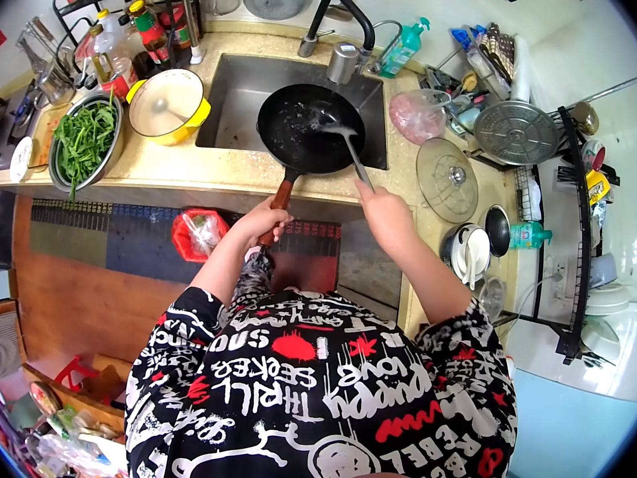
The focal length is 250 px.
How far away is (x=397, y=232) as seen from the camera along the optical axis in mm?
384

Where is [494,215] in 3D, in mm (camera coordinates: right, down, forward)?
(684, -81, 773)

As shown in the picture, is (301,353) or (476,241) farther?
(476,241)

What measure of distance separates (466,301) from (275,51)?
857 mm

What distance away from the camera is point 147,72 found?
484mm

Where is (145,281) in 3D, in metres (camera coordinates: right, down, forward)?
(-1.107, 0.286, 1.283)

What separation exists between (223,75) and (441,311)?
3.142 feet

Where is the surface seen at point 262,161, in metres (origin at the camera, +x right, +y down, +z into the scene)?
(-0.145, -0.201, 0.607)

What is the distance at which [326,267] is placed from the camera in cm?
157.1

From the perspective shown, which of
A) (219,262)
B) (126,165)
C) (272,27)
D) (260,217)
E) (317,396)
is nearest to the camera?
(317,396)

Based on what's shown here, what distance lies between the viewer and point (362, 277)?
45.87 inches

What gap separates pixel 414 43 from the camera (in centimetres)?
52.7

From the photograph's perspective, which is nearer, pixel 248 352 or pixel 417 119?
pixel 248 352

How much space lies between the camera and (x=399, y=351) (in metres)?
0.280

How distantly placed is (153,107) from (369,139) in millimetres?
723

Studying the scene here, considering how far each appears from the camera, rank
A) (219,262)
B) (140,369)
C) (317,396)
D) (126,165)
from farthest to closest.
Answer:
1. (126,165)
2. (219,262)
3. (140,369)
4. (317,396)

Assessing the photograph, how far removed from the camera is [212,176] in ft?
1.886

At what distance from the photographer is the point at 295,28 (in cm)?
59.7

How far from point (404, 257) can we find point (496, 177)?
0.857 metres

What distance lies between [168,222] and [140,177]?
855 millimetres

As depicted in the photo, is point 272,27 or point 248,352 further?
point 272,27

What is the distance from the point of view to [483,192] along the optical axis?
79.3 centimetres

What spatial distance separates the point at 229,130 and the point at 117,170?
44.8 centimetres
